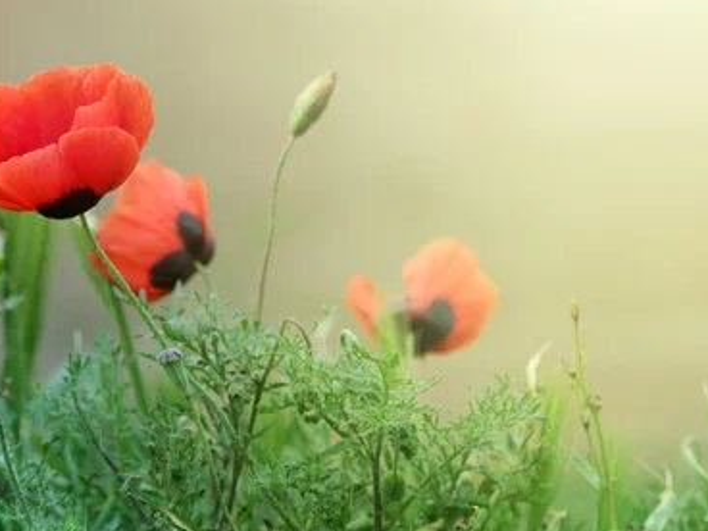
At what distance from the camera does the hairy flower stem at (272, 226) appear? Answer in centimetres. Approx. 56.9 cm.
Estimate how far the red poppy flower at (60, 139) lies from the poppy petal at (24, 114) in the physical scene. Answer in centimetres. Approx. 3.0 cm.
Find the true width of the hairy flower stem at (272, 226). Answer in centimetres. Approx. 0.2 cm.
